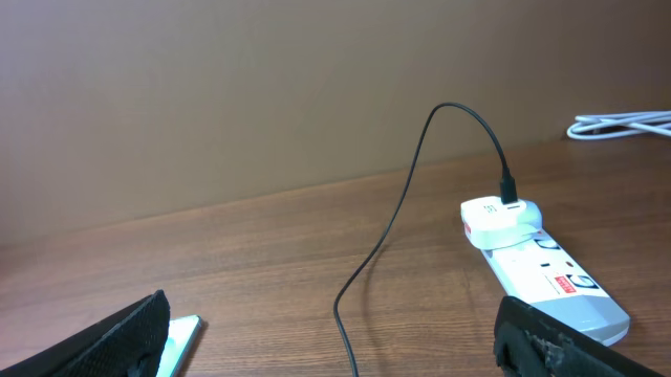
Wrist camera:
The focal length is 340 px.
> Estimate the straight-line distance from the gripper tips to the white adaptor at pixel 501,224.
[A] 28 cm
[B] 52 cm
[A] 28 cm
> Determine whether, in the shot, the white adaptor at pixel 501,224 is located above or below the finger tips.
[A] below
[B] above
[B] above
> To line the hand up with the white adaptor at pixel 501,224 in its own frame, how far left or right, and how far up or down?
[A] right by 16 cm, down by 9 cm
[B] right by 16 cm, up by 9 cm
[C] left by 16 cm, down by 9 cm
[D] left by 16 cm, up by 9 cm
[A] right by 16 cm, down by 9 cm
